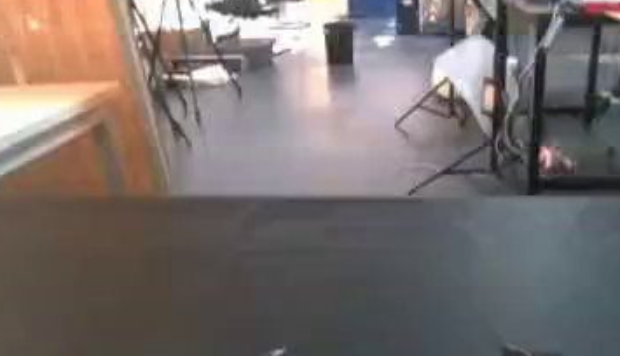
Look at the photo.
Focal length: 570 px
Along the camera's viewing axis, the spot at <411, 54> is 5.58 metres out.
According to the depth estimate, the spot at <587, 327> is 0.36 metres from the camera.
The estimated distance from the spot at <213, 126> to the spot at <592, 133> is 2.39 metres.
